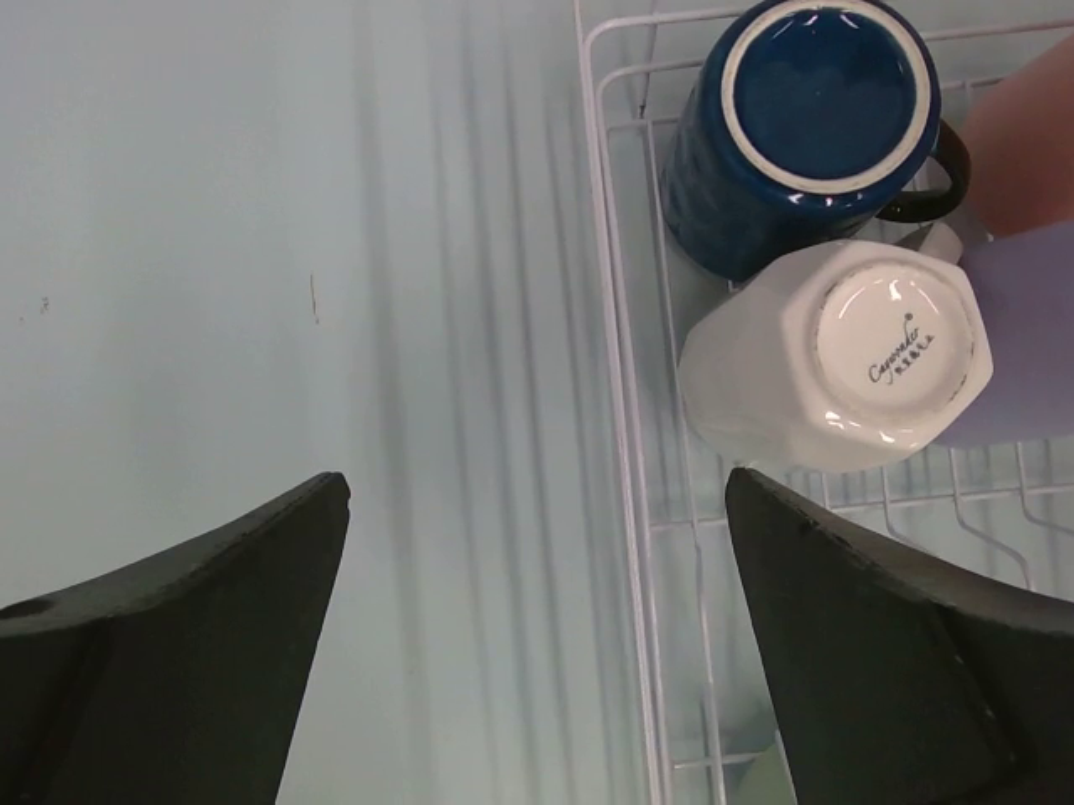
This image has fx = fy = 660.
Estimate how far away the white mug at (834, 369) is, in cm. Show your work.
Actual size ≈ 7.0 cm
Endpoints: (805, 250), (859, 468)
Apparent size = √((859 - 805)² + (468 - 250)²) = 225 px
Distance = focal length × actual size / apparent size = 660 × 7.0 / 225 = 20.5 cm
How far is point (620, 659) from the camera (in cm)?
32.0
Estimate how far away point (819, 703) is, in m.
0.100
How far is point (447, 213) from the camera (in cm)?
32.8
